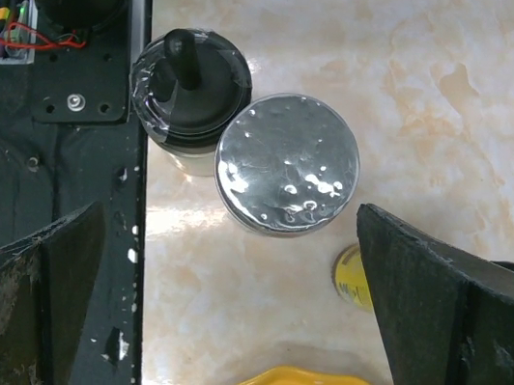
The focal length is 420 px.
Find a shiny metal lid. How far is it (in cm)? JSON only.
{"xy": [288, 148], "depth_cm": 16.7}
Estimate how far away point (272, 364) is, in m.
0.29
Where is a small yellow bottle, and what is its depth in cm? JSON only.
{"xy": [348, 266], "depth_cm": 26.9}
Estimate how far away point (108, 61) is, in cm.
31.5
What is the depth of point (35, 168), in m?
0.30
